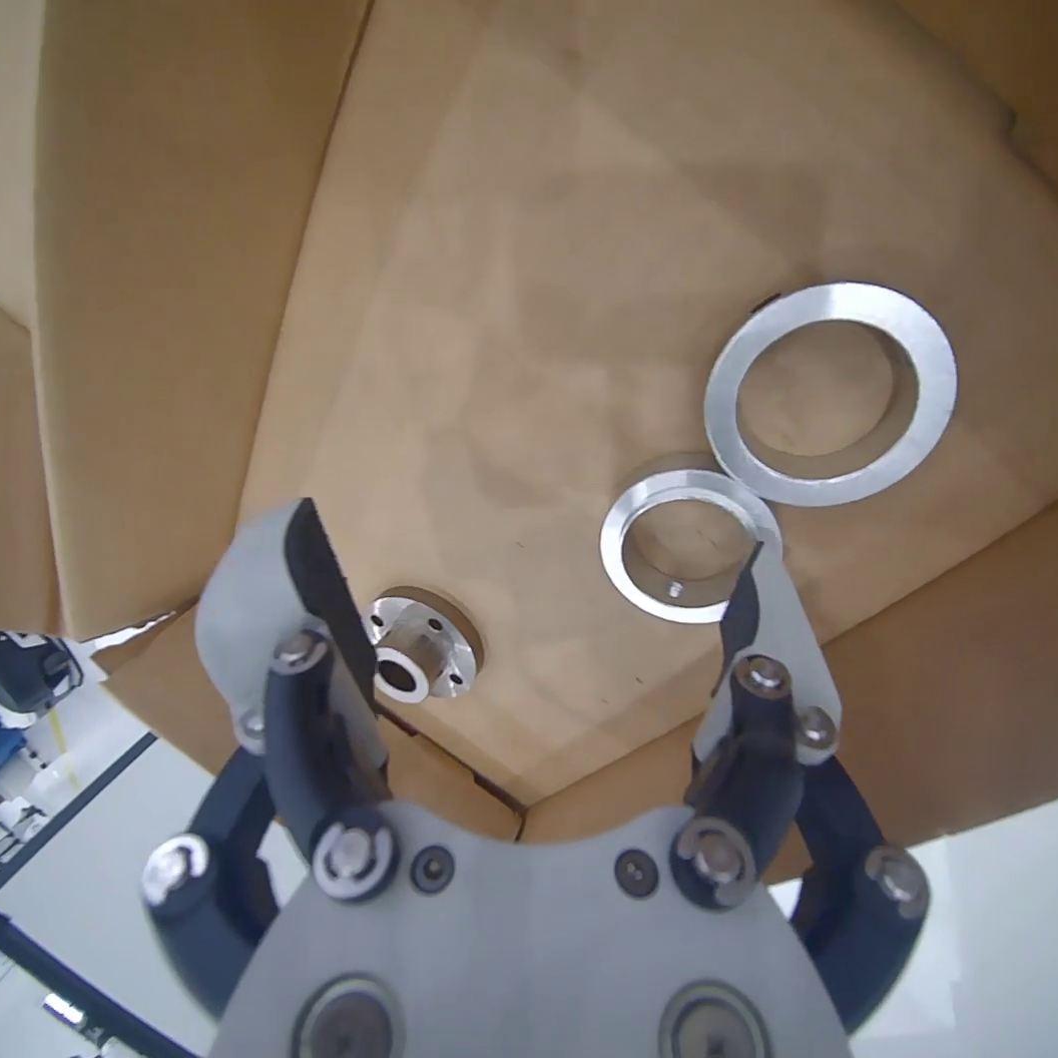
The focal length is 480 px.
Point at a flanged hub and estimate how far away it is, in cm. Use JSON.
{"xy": [416, 653], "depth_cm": 18.8}
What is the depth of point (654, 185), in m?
0.103
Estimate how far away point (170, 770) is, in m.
0.554
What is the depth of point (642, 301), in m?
0.116
